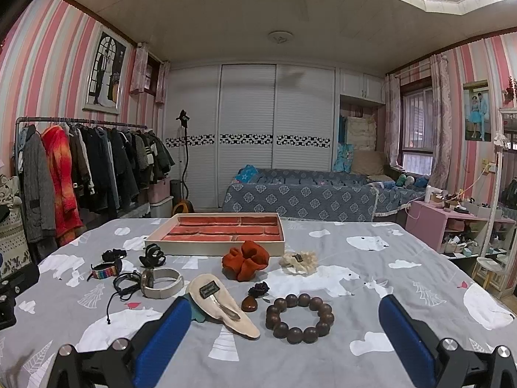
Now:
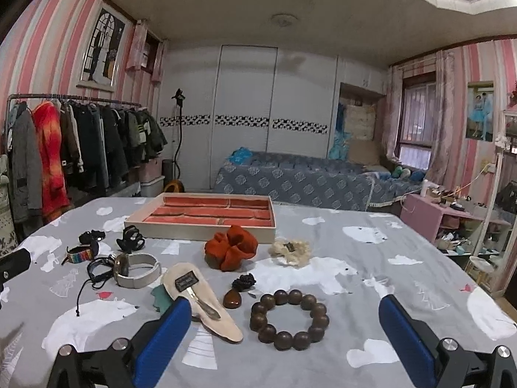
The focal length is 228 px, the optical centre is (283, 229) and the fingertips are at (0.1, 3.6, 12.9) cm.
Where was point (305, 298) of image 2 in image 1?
[313, 300]
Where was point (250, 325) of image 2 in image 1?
[266, 324]
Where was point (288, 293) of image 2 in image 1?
[298, 296]
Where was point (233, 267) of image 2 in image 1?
[248, 277]
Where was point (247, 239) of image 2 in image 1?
[260, 252]
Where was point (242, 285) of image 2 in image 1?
[257, 292]
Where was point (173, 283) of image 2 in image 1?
[198, 292]
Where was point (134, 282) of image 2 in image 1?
[161, 293]
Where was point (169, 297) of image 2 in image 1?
[195, 304]
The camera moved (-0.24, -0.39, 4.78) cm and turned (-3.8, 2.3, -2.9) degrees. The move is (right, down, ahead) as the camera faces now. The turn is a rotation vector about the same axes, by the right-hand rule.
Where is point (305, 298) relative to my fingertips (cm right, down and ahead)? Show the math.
In image 1: (313, 300)
Lens distortion: small
With the camera's turn undone = (313, 300) rotated by (3.8, -2.3, 2.9) degrees = (300, 285)
Disparity in y = 285 - 298 = -13 px
Pixels from centre = 285 - 229 = 56 px
Depth = (focal length * move down - pixels from centre * move ahead) / disparity = (228 * (-0.39) - 56 * 4.78) / (-13) = (-88.92 - 267.68) / (-13) = -356.6 / (-13) = 27.4 cm
Right of the camera ~ 2.8 cm
Down from the camera ~ 8.6 cm
Offset = (right, down, depth) - fingertips = (2.8, 8.6, 27.4) - (0.1, 3.6, 12.9) = (2.7, 5.0, 14.5) cm
Between the fingers? no
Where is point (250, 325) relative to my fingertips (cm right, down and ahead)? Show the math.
In image 1: (266, 324)
Lens distortion: small
With the camera's turn undone = (266, 324) rotated by (3.8, -2.3, 2.9) degrees = (253, 306)
Disparity in y = 306 - 325 = -19 px
Pixels from centre = 306 - 229 = 77 px
Depth = (focal length * move down - pixels from centre * move ahead) / disparity = (228 * (-0.39) - 77 * 4.78) / (-19) = (-88.92 - 368.06) / (-19) = -456.98 / (-19) = 24.1 cm
Right of the camera ~ -3.8 cm
Down from the camera ~ 10.8 cm
Offset = (right, down, depth) - fingertips = (-3.8, 10.8, 24.1) - (0.1, 3.6, 12.9) = (-3.9, 7.2, 11.2) cm
Between the fingers? no
